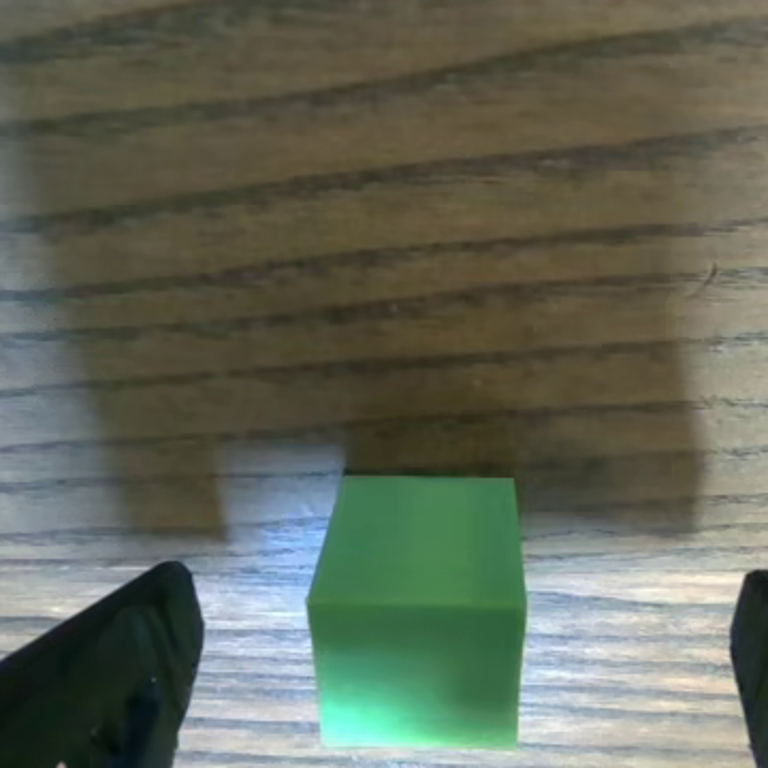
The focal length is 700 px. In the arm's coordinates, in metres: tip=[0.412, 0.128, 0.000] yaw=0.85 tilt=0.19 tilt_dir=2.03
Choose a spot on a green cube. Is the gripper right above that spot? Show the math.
Green cube: pixel (419, 609)
Spot straight below the gripper: (469, 598)
Offset right in the picture ≈ -0.006 m
Offset up in the picture ≈ 0.010 m
Picture right, in the arm's axes = (cos(yaw), sin(yaw)) = (cos(0.85), sin(0.85)) = (0.660, 0.751)
Picture up, in the arm's axes = (-sin(yaw), cos(yaw)) = (-0.751, 0.660)
Move = offset right × picture right + offset up × picture up = -0.006 × (0.660, 0.751) + 0.010 × (-0.751, 0.660) = (-0.011, 0.002) m
Goal = tip + move = (0.412, 0.128) + (-0.011, 0.002) = (0.401, 0.130) m
Distance to move = √((-0.011)² + 0.002²) = 0.011 m
Lined up (within 0.02 m)? 0.011 < 0.02, so yes
